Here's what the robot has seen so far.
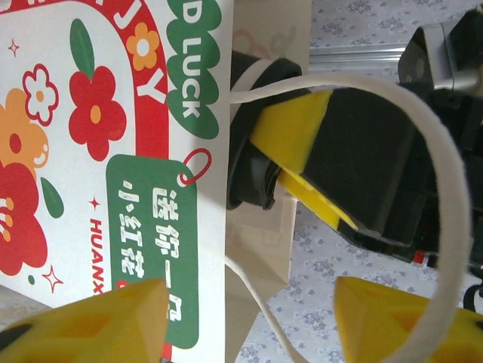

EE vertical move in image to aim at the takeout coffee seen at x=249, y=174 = up
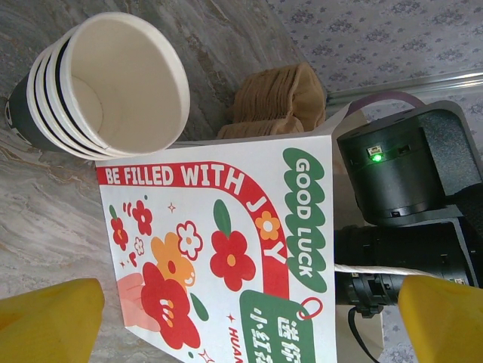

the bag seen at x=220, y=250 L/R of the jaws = left
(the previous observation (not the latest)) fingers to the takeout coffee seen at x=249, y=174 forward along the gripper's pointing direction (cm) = 6.0
